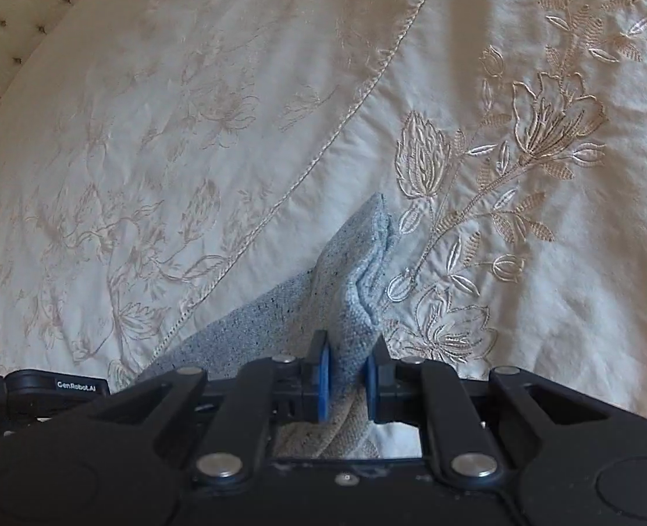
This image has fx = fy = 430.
nearest pick (point (83, 138), point (282, 118)): point (282, 118)
nearer of point (117, 9) and point (179, 308): point (179, 308)
camera depth of point (538, 128) (centimeters): 20
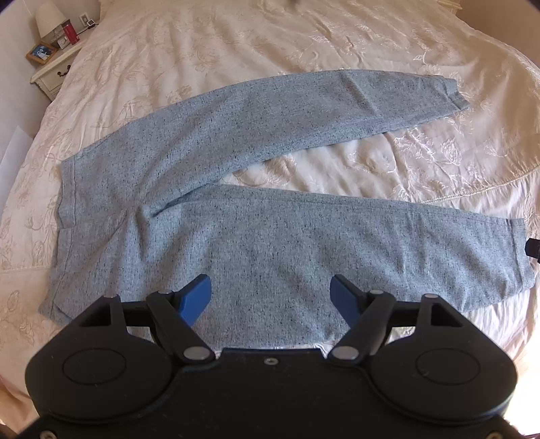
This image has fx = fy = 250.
nearest pick (point (450, 236), point (147, 63)): point (450, 236)
nearer of point (453, 137) and point (63, 265): point (63, 265)
camera depth of point (382, 196) (centimeters): 34
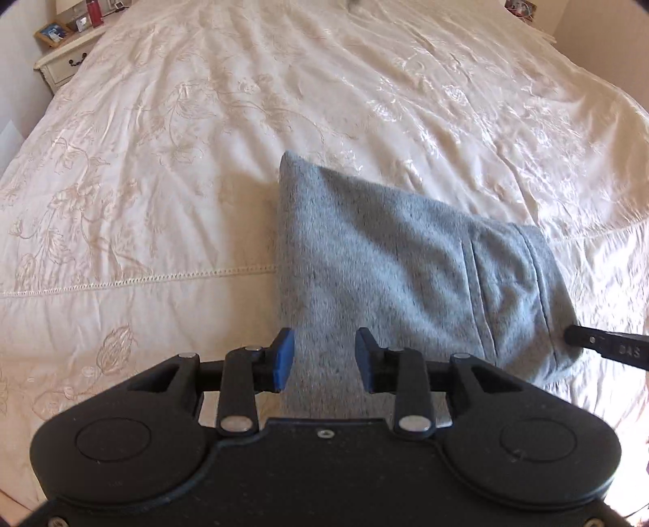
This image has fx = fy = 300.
nearest pick (point (298, 254), point (259, 115)): point (298, 254)
nearer of point (474, 29) and point (277, 310): point (277, 310)
camera depth of point (453, 33) (centimeters): 61
